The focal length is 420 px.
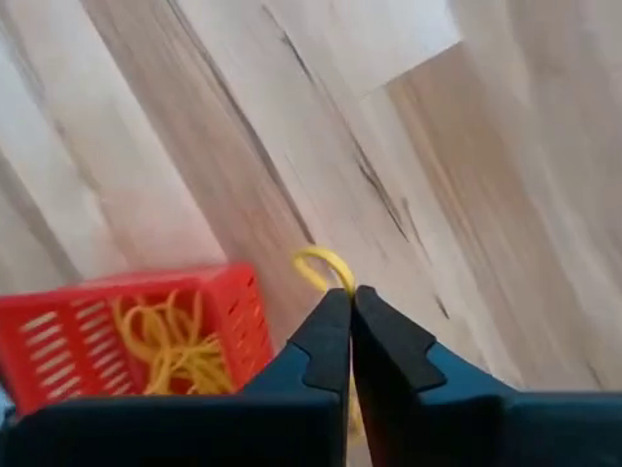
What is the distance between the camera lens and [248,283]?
0.188m

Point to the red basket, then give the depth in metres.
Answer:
(125, 339), 0.222 metres

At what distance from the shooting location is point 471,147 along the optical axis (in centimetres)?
16.0

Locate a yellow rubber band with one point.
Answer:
[324, 269]

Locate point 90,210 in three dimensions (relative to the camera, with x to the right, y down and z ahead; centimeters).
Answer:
(-11.3, -1.2, 21.6)

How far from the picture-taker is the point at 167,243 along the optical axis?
20.9 cm

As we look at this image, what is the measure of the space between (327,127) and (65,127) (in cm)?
13.1

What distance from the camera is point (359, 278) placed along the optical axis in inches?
7.39

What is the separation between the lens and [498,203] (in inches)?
6.43

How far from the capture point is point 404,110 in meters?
0.163

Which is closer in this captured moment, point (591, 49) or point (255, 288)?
point (591, 49)

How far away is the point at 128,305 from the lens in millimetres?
220

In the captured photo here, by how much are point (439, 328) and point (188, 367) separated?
0.412 feet

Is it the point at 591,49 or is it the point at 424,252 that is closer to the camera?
the point at 591,49

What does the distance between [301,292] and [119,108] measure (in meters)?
0.120

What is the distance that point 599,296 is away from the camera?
16.3 centimetres

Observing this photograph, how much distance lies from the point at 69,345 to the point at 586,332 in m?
0.232

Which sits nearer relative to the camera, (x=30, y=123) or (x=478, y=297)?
(x=478, y=297)

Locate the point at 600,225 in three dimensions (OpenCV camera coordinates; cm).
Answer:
(10.9, -0.3, 15.6)
